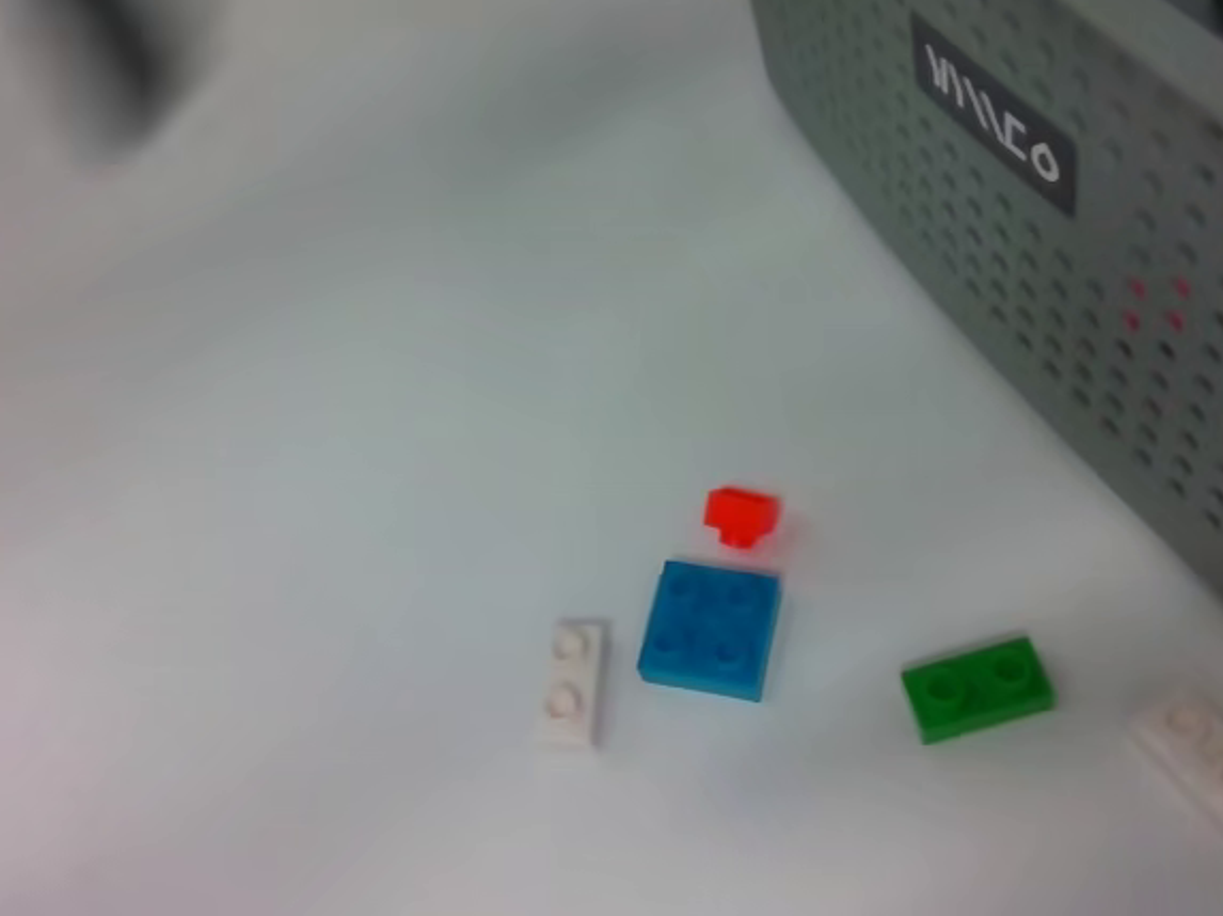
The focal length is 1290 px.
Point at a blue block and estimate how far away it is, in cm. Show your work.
Pixel: (713, 616)
Endpoints: (698, 689), (721, 567)
Size in the image = sqrt((721 - 698)^2 + (689 - 567)^2) = 124 px
Actual size: about 3.2 cm
Distance = focal length * actual size / size in the image = 1290 * 3.2 / 124 = 33.3 cm
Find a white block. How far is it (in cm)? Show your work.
Pixel: (566, 718)
Endpoints: (564, 746), (579, 623)
Size in the image = sqrt((579 - 564)^2 + (746 - 623)^2) = 124 px
Actual size: about 3.2 cm
Distance = focal length * actual size / size in the image = 1290 * 3.2 / 124 = 33.3 cm
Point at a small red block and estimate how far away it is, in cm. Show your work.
Pixel: (743, 515)
Endpoints: (705, 509), (773, 527)
Size in the image = sqrt((773 - 705)^2 + (527 - 509)^2) = 70 px
Actual size: about 1.9 cm
Distance = focal length * actual size / size in the image = 1290 * 1.9 / 70 = 35.0 cm
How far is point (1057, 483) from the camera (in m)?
0.33
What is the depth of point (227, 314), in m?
0.45
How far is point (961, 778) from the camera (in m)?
0.30
